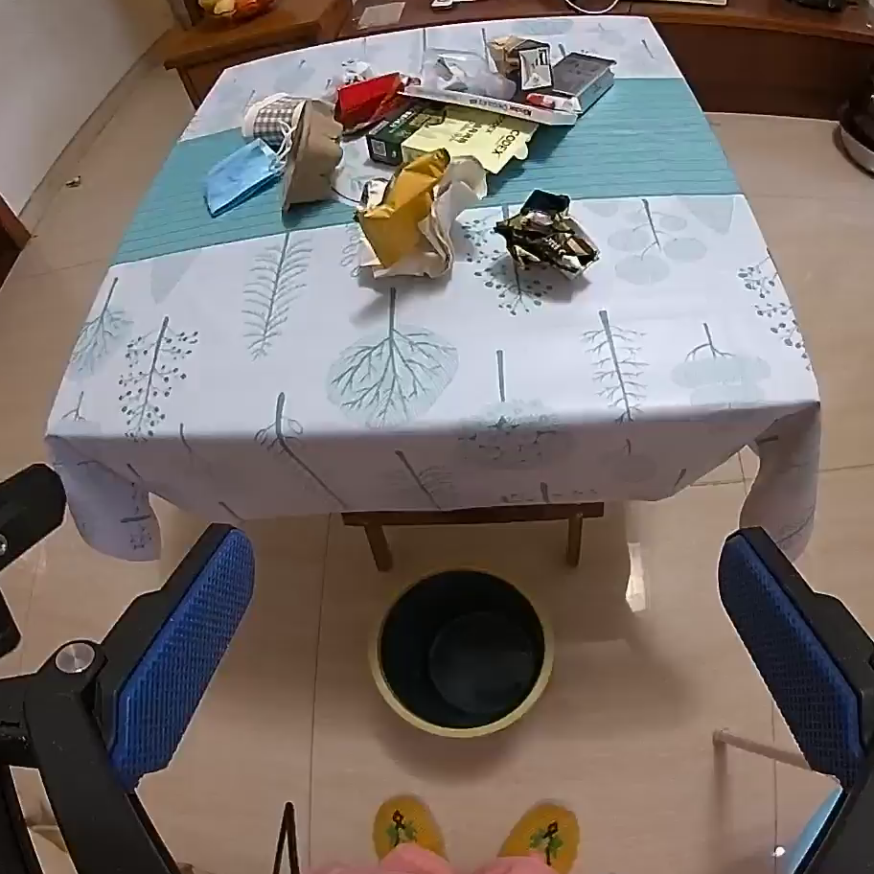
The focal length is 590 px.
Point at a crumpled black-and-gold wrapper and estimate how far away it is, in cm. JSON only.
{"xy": [546, 241], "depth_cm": 44.5}
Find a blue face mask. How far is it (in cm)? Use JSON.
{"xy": [240, 176], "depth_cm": 56.9}
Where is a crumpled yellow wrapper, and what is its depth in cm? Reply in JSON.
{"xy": [407, 215], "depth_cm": 42.2}
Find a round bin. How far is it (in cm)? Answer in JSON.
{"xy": [460, 651], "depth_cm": 87.4}
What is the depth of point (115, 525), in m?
0.539
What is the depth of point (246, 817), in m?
0.755
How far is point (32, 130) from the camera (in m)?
1.876
